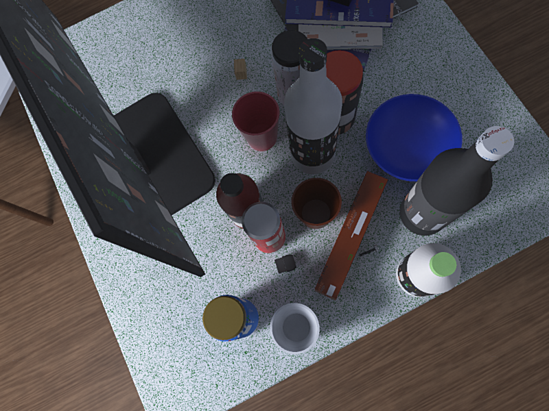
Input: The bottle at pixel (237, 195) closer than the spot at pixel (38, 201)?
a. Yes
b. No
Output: a.
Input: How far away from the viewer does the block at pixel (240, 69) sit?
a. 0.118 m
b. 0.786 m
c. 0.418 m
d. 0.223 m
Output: b.
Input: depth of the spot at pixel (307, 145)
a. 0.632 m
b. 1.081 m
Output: a.
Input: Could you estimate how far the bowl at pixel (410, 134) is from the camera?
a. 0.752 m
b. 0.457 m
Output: a.
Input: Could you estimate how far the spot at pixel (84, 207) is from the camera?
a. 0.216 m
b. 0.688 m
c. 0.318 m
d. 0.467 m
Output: c.
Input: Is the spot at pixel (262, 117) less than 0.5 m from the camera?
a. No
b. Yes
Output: a.
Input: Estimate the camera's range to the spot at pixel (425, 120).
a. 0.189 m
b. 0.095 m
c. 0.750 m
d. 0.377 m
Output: c.
